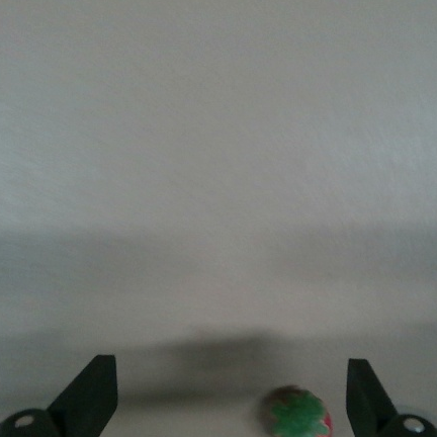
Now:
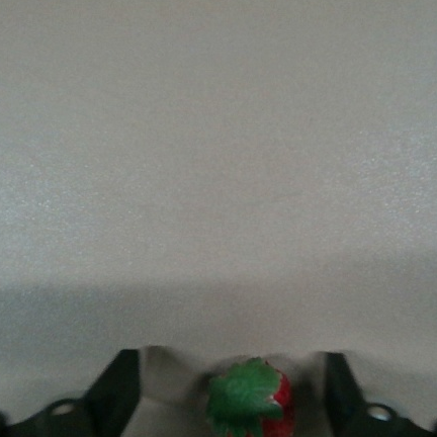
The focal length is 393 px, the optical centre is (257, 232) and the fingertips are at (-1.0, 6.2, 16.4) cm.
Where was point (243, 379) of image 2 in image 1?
[302, 409]
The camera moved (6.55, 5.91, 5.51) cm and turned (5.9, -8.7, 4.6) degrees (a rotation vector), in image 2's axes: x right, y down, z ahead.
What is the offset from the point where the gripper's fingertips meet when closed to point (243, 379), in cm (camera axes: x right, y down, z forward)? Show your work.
In image 1: (302, 409)
Lens distortion: small
Corrected for the turn = (302, 409) rotated by (-5.9, 8.7, -4.6) degrees = (386, 460)
Disparity in x = 386 - 243 = 143 px
Pixels from centre = 386 - 257 = 129 px
Depth = (focal length × move right - pixels from centre × move ahead) / disparity = (393 × 6.55 - 129 × 5.51) / 143 = (2574.15 - 710.79) / 143 = 1863.36 / 143 = 13.0 cm
Right of the camera = (x - centre x) × depth / focal length = (243 - 257) × 13.0 / 393 = -0.5 cm
Down from the camera = (y - centre y) × depth / focal length = (379 - 232) × 13.0 / 393 = 4.9 cm
Offset = (right, down, depth) - fingertips = (-0.5, 4.9, 13.0) - (-1.0, 6.2, 16.4) = (0.5, -1.3, -3.4) cm
Between the fingers? maybe
